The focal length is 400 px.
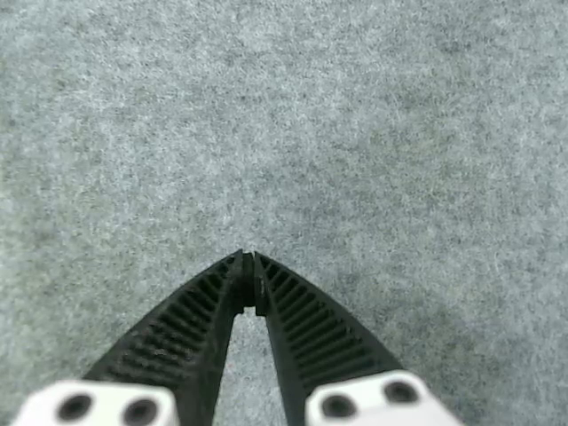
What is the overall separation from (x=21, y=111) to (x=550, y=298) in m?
0.226

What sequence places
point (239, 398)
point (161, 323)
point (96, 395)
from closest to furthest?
1. point (96, 395)
2. point (161, 323)
3. point (239, 398)

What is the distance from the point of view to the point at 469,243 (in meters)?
0.160

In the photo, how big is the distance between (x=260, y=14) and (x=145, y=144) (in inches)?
2.82

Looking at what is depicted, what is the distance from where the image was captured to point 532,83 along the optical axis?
0.544 feet

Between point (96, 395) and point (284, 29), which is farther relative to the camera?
point (284, 29)

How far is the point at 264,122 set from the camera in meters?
0.165

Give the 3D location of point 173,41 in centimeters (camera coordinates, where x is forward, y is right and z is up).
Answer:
(16.8, -4.4, 6.9)

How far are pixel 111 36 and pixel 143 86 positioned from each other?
25 mm

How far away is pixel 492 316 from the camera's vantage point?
0.517 ft

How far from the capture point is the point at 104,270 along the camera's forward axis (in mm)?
161

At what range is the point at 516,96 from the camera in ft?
0.542

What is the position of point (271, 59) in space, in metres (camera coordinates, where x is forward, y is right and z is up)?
(0.167, -0.003, 0.060)

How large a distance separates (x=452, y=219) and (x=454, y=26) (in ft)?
0.261

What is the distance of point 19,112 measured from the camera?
16.8cm

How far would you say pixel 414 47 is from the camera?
16.6 centimetres

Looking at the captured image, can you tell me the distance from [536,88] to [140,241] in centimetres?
17.3

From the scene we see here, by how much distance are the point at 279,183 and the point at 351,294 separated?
0.171 ft

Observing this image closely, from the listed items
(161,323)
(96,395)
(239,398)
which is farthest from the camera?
(239,398)

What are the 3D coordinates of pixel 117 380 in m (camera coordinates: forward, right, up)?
(0.081, -0.032, -0.035)

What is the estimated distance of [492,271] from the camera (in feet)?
0.522

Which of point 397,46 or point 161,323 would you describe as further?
point 397,46
